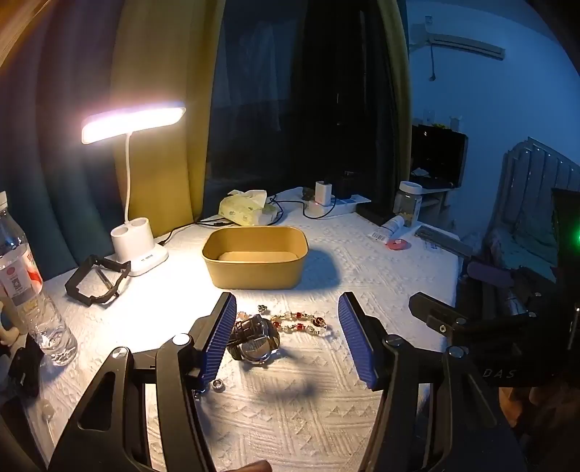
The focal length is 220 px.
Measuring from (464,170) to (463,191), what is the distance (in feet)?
0.62

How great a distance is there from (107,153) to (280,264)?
415 millimetres

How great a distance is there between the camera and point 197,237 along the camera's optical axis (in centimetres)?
48.2

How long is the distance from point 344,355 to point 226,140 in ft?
2.44

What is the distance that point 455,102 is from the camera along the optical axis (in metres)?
1.26

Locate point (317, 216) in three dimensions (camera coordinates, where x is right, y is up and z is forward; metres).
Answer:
(0.079, 0.054, 0.594)

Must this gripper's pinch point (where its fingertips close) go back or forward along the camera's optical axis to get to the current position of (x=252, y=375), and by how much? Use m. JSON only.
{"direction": "forward", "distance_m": 0.073}

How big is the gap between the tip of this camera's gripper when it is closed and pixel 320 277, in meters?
0.24

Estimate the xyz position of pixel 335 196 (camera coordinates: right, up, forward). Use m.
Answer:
(0.141, 0.118, 0.638)

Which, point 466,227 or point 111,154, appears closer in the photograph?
point 111,154

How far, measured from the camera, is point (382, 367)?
6.5 centimetres

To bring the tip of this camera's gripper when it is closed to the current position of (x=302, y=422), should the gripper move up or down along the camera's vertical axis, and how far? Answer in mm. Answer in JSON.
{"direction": "down", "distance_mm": 139}

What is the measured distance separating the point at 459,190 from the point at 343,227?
5.665ft

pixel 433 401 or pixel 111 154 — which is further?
pixel 111 154

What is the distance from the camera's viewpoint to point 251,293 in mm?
326

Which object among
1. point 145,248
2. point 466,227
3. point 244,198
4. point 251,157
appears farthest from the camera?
point 466,227

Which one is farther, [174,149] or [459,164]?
[459,164]

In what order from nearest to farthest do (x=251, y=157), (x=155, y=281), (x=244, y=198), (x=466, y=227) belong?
(x=155, y=281) < (x=244, y=198) < (x=251, y=157) < (x=466, y=227)

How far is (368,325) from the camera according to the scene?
87 millimetres

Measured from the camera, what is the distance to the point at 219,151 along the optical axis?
0.70m

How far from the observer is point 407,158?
3.000 ft

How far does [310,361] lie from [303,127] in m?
0.92

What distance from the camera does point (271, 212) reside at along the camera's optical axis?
524mm

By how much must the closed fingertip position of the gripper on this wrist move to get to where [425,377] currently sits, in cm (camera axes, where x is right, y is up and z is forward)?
(5.2, -1.8, -7.1)

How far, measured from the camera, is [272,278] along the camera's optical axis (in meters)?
0.32

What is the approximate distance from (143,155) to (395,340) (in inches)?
19.56

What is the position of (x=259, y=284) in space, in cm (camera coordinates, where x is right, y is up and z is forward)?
(-4.2, -7.2, 32.7)
